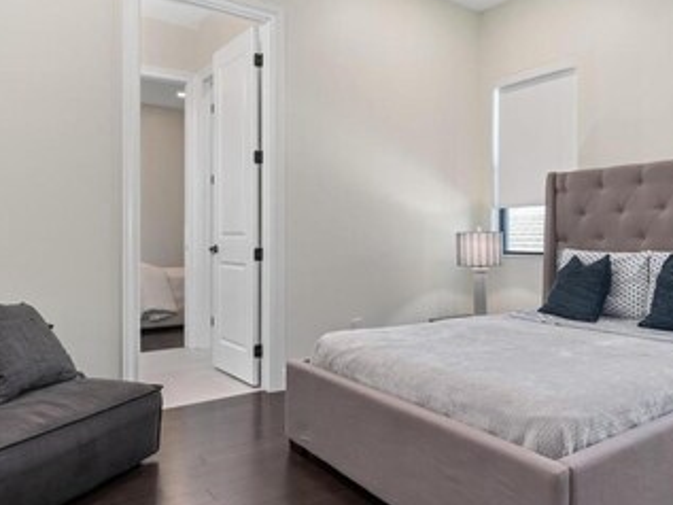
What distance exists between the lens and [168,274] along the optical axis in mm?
6854

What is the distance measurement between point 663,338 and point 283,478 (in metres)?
1.84

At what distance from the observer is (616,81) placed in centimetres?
361

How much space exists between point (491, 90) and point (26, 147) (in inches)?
132

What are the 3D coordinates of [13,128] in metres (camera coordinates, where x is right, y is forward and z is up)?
(-1.57, 3.17, 0.63)

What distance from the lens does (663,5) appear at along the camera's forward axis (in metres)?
3.30

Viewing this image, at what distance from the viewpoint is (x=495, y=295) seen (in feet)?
15.5

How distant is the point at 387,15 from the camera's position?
14.2 ft

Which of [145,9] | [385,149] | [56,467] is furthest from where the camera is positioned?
[145,9]

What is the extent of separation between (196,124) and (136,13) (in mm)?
2422

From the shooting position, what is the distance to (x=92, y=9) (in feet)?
11.0

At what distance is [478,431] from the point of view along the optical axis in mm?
1707

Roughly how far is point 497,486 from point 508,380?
38 centimetres

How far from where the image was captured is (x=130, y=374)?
3.42 metres

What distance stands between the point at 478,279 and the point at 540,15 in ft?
6.92

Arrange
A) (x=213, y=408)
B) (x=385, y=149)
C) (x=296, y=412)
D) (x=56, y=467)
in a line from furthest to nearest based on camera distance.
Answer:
1. (x=385, y=149)
2. (x=213, y=408)
3. (x=296, y=412)
4. (x=56, y=467)

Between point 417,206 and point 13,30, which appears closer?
point 13,30

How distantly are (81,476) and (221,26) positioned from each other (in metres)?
4.04

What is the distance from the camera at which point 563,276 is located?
10.7 feet

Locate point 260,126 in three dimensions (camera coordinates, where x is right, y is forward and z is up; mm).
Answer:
(-483, 4042, 869)

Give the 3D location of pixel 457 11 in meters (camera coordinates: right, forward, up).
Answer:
(1.06, 4.72, 2.06)

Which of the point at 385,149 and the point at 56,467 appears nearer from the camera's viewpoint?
the point at 56,467

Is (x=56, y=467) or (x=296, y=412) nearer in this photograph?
(x=56, y=467)
